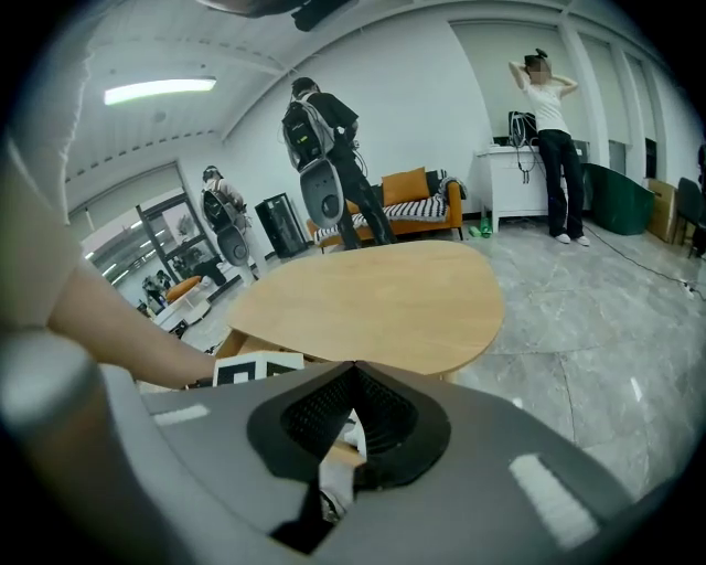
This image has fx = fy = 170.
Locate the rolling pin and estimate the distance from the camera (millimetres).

I don't see a rolling pin.

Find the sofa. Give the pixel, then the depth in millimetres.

(415, 203), 1515 millimetres

